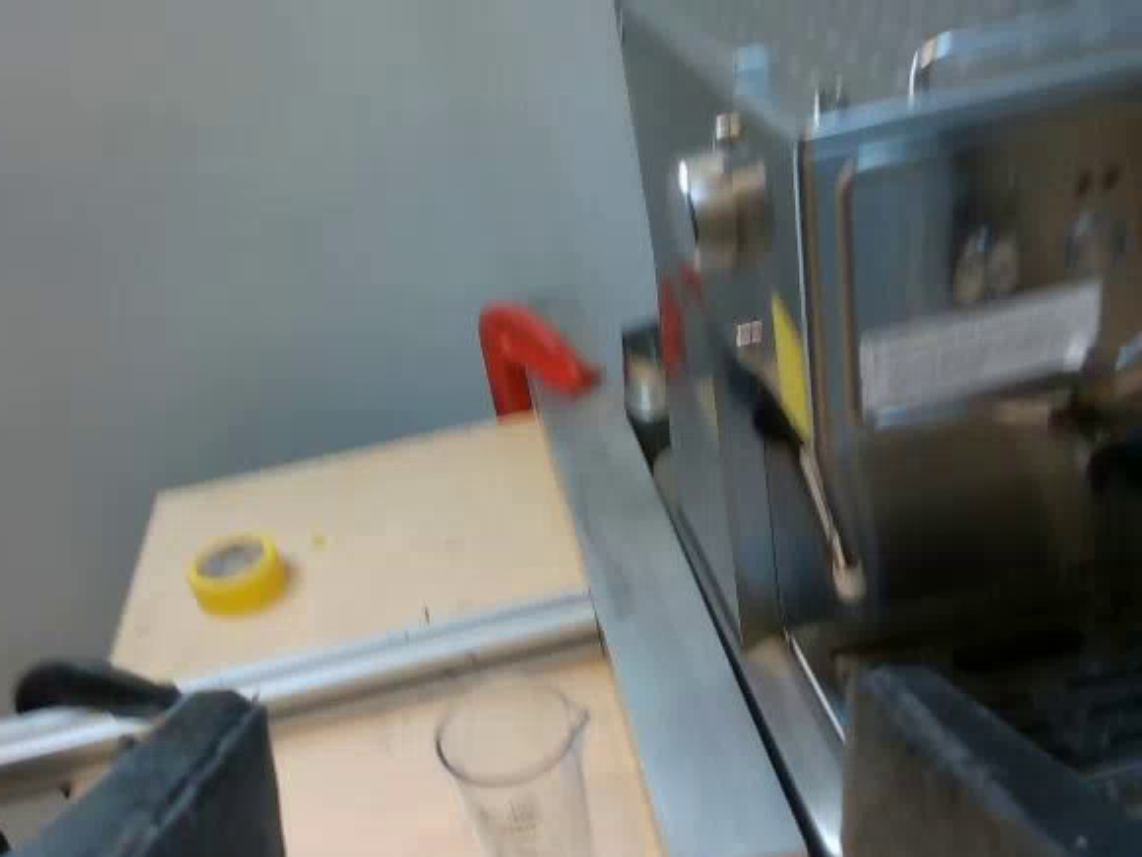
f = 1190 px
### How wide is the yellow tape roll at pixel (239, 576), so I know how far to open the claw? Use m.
0.054 m

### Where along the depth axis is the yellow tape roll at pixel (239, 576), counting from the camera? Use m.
0.703 m

